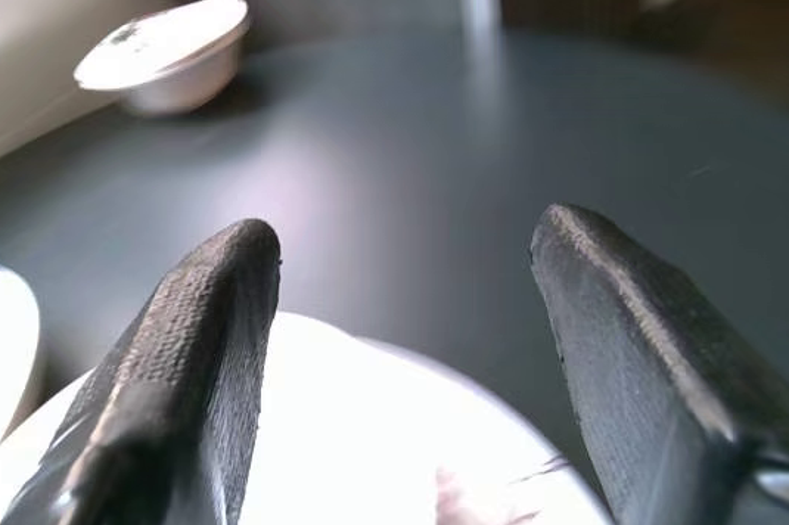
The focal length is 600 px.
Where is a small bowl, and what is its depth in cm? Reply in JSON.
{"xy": [167, 61], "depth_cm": 43.5}
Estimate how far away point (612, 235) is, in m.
0.084
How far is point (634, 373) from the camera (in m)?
0.068
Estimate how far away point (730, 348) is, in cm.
6.3
